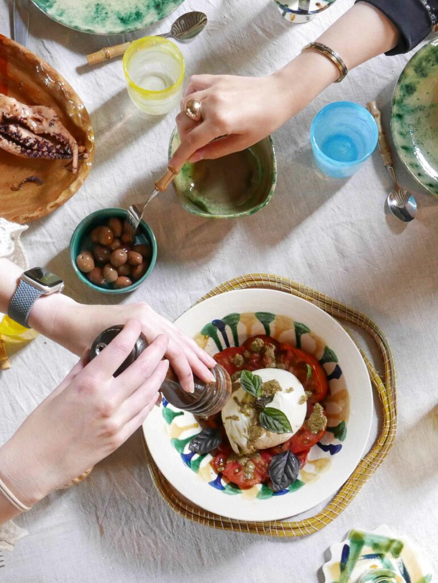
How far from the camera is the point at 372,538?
37.5 inches

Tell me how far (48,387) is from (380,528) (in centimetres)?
65

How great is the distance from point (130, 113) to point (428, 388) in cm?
76

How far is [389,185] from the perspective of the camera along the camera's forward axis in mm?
1010

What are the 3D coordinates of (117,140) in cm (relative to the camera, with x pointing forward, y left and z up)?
(102, 19, 29)

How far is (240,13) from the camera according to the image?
3.39 ft

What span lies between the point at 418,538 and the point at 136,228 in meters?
0.75

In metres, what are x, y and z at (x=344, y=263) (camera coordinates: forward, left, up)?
(1.00, -0.23, 0.05)

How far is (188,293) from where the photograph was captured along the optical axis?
996mm

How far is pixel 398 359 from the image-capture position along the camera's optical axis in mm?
992

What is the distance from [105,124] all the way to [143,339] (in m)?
0.51

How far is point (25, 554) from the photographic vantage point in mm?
947

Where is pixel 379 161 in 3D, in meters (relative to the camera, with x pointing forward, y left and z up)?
(1.01, -0.30, 0.24)

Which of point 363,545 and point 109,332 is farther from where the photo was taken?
point 363,545

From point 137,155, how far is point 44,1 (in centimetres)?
31

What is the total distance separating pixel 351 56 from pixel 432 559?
2.90 feet

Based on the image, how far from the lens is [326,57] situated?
875 mm

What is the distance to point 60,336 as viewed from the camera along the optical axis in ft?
2.64

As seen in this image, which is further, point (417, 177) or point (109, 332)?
point (417, 177)

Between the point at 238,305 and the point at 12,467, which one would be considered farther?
the point at 238,305

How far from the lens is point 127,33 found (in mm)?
1029
